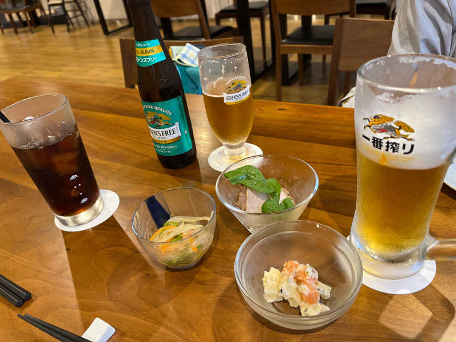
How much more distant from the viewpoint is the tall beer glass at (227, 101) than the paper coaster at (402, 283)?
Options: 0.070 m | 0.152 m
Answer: 0.152 m
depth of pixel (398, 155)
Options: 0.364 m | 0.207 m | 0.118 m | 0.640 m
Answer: 0.364 m
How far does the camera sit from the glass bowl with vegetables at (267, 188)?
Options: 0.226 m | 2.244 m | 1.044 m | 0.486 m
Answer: 0.486 m
